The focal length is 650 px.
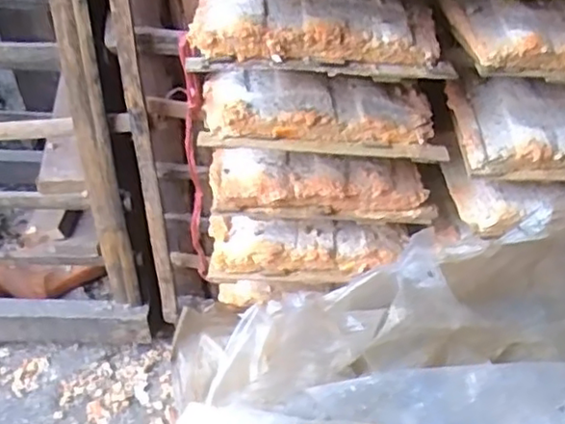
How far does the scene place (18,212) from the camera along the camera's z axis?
3.585 feet

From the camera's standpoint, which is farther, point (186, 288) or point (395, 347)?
point (186, 288)

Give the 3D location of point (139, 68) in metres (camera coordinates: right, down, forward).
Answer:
(-0.138, -0.138, 0.642)

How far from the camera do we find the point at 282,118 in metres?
0.599

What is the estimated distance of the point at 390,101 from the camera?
64.1cm

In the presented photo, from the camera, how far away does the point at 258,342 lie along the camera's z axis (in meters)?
0.662

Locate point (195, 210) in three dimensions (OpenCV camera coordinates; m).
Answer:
(-0.100, -0.002, 0.760)

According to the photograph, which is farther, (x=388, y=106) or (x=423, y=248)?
(x=388, y=106)

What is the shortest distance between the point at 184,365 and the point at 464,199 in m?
0.368

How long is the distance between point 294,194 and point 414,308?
16.3cm

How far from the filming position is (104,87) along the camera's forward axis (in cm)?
70.8

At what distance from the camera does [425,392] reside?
0.602 meters

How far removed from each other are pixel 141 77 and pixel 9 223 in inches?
21.24

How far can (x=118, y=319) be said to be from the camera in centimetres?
87.0

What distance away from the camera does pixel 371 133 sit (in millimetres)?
614

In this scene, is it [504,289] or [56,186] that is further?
[56,186]

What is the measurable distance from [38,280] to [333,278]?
481mm

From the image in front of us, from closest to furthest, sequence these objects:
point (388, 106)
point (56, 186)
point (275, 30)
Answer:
point (275, 30), point (388, 106), point (56, 186)

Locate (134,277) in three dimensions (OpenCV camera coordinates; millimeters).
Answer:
(-189, 83, 843)

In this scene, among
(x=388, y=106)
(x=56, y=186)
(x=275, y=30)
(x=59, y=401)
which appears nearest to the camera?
(x=275, y=30)

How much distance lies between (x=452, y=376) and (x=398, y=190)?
0.193 m

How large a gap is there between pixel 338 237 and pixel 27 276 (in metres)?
0.500

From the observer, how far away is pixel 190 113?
0.673 meters
